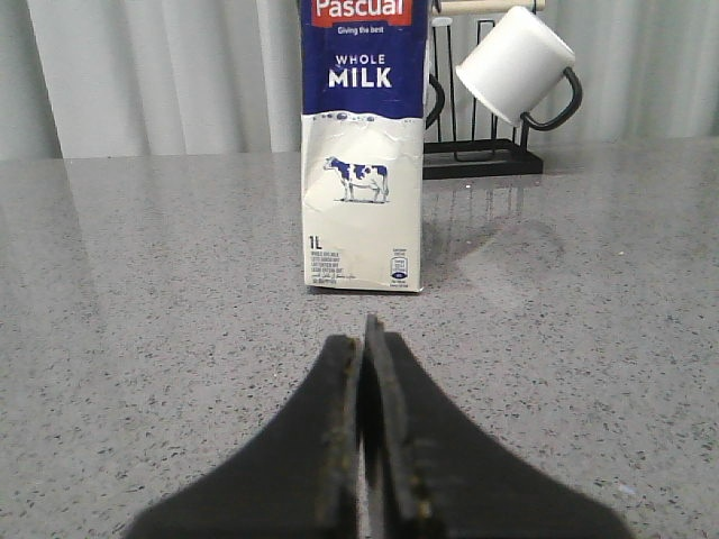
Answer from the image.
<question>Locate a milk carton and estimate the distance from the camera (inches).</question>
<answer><362, 146>, 12.5 in</answer>
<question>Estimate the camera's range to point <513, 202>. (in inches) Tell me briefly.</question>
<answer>Roughly 20.4 in from the viewpoint.</answer>
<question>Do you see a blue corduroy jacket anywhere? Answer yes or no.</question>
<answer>No.</answer>
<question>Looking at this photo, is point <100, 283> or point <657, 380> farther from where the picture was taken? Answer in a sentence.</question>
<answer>I think point <100, 283>.</answer>
